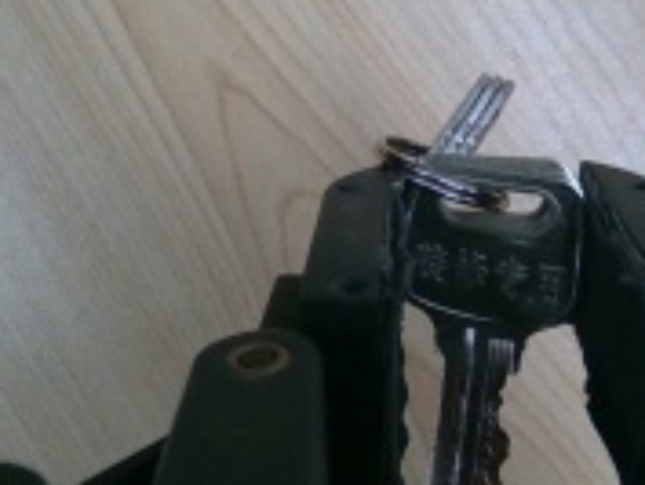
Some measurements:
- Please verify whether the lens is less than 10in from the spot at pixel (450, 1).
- Yes.
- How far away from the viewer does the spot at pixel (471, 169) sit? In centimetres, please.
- The depth is 10.2cm.
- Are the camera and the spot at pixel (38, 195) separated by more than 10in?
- No.
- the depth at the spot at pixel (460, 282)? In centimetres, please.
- The depth is 10.0cm.
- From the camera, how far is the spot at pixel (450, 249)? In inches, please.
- The camera is 3.9in from the spot at pixel (450, 249).
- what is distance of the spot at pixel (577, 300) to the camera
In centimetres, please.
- Approximately 9.6cm.
